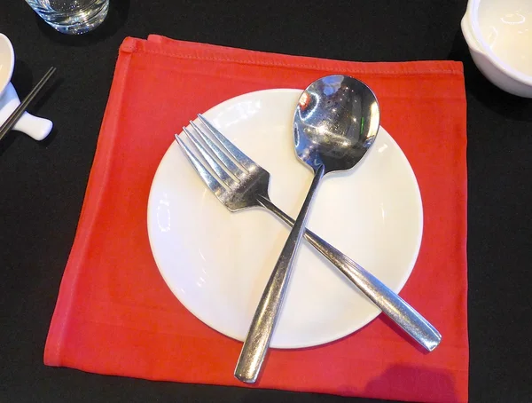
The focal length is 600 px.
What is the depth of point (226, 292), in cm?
36.3
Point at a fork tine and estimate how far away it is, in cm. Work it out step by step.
Location: (203, 171)
Endpoints: (176, 134), (222, 201)
Size in the image = sqrt((222 - 176)^2 + (201 - 134)^2) = 81 px
Real size ≈ 5.2 cm
Distance = focal length * real size / size in the image = 600 * 5.2 / 81 = 38.5 cm
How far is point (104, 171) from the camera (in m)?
0.406
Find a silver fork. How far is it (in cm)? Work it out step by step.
Location: (253, 192)
Endpoints: (183, 130), (436, 343)
Size in the image = sqrt((436 - 183)^2 + (343 - 130)^2) = 331 px
Real size ≈ 21.0 cm
Distance = focal length * real size / size in the image = 600 * 21.0 / 331 = 38.1 cm
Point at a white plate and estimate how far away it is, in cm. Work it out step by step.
Location: (257, 238)
Endpoints: (148, 227), (419, 233)
Size in the image = sqrt((419 - 148)^2 + (233 - 227)^2) = 271 px
Real size ≈ 16.9 cm
Distance = focal length * real size / size in the image = 600 * 16.9 / 271 = 37.4 cm
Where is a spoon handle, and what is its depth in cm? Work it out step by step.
Location: (272, 296)
Endpoints: (242, 380), (322, 165)
Size in the image = sqrt((322 - 242)^2 + (380 - 165)^2) = 229 px
Real size ≈ 12.9 cm
Distance = focal length * real size / size in the image = 600 * 12.9 / 229 = 33.8 cm
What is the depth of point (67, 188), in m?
0.413
